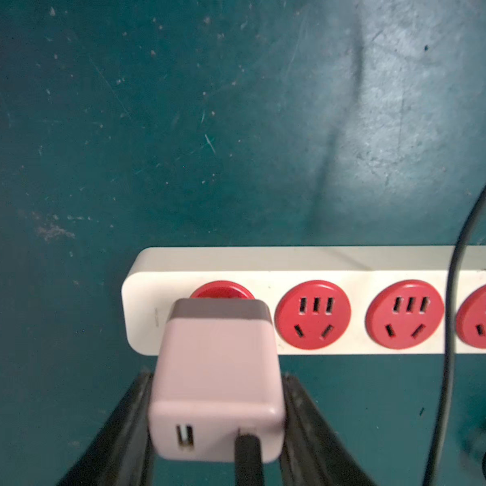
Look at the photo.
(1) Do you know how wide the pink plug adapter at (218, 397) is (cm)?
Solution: 3.9 cm
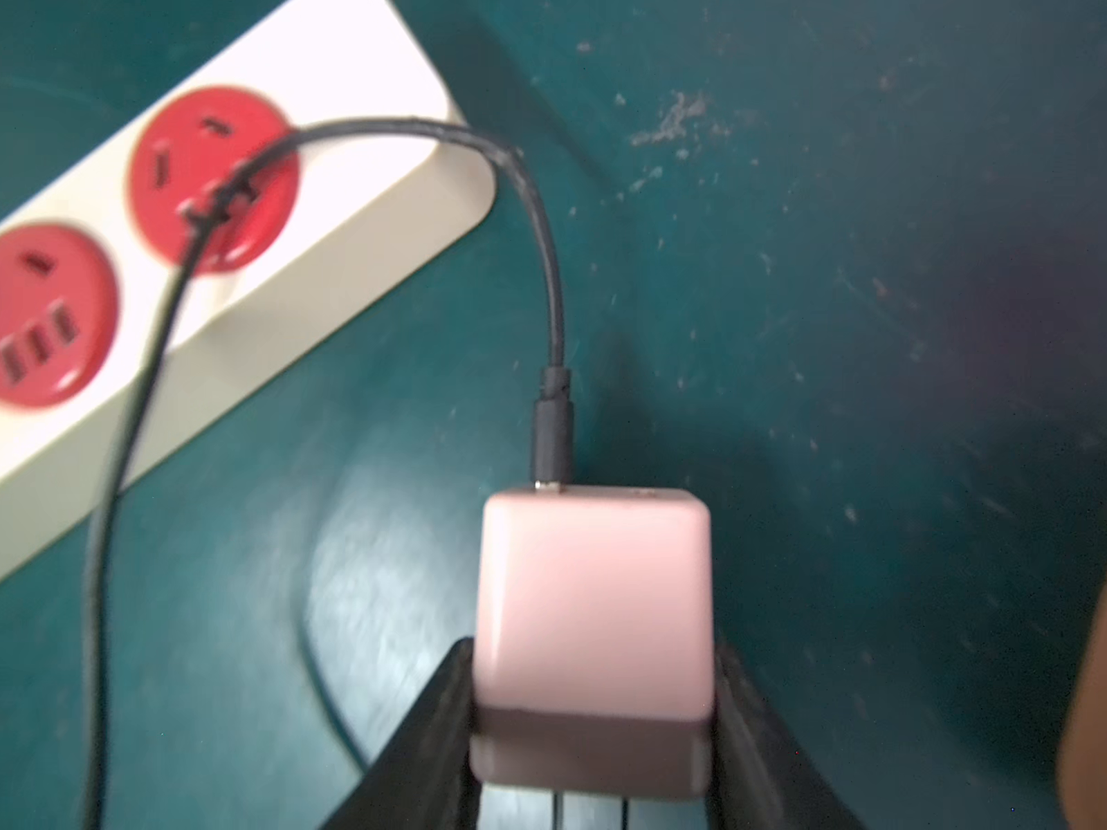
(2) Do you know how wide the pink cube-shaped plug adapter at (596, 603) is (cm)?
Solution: 4.0 cm
